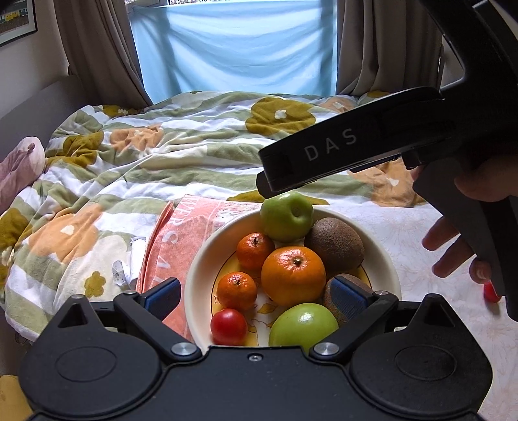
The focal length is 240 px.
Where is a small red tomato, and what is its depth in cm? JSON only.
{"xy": [229, 326], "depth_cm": 18.6}
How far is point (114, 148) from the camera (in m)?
0.784
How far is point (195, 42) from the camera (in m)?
1.060
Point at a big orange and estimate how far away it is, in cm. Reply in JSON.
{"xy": [294, 272], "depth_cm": 19.5}
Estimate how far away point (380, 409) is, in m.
0.037
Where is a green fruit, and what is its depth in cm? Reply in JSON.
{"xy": [287, 214], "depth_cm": 22.4}
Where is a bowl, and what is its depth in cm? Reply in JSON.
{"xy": [214, 260], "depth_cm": 24.5}
